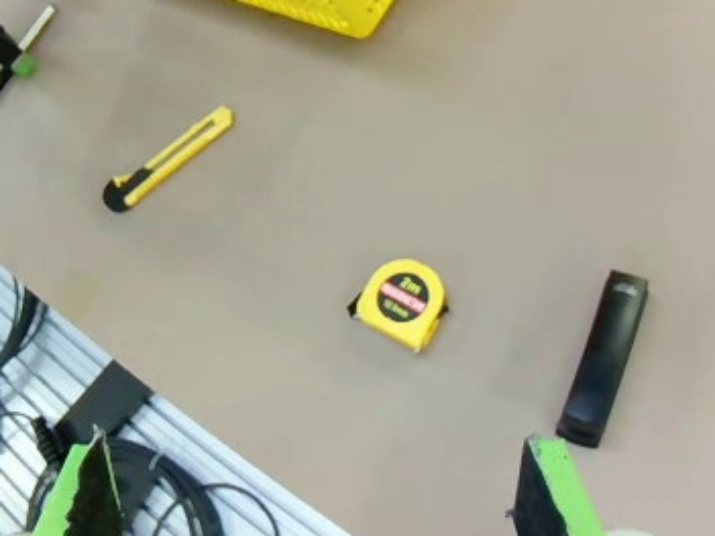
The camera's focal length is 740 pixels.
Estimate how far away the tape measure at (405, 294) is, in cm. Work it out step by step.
Real size ≈ 5.8 cm
Opposite edges: (385, 332), (424, 263)
Size in the image = √((424 - 385)² + (332 - 263)²) = 79 px
Depth = focal length · real size / size in the image = 740 · 5.8 / 79 = 54.3 cm
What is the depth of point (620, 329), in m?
0.457
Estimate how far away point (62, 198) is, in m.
0.711
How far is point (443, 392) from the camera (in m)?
0.524
